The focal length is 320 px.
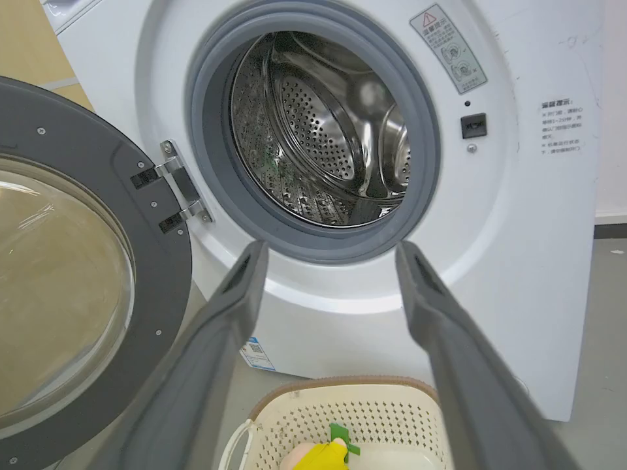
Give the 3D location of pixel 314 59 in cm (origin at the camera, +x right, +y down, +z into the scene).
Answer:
(0.2, -37.7, 68.2)

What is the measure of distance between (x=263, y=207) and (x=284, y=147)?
29.6cm

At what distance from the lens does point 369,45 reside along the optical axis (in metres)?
0.295

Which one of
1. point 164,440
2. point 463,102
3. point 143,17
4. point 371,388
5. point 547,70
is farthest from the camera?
point 371,388

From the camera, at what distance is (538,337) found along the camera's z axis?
1.240 ft

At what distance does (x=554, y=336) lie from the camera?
0.368 m

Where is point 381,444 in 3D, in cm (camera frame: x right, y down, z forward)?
(10.9, 34.2, 51.3)

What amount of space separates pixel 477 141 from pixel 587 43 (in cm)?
10.9

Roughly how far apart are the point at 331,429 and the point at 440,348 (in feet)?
1.774

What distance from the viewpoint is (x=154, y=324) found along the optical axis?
1.562 ft

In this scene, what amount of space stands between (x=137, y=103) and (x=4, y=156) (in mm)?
166

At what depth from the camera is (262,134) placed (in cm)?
73.8

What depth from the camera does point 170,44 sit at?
383 millimetres

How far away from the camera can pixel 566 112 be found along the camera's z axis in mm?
247

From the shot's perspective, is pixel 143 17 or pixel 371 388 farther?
pixel 371 388

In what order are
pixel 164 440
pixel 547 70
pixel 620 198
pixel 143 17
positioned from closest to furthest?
1. pixel 164 440
2. pixel 547 70
3. pixel 143 17
4. pixel 620 198

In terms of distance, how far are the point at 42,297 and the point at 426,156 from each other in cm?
47.4

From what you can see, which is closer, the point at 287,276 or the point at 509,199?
the point at 509,199

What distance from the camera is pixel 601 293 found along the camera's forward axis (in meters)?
0.623

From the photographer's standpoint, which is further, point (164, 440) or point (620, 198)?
point (620, 198)

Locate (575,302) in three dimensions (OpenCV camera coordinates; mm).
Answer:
(286, 74, 333)

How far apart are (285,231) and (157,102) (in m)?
0.257

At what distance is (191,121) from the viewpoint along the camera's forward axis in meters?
0.439
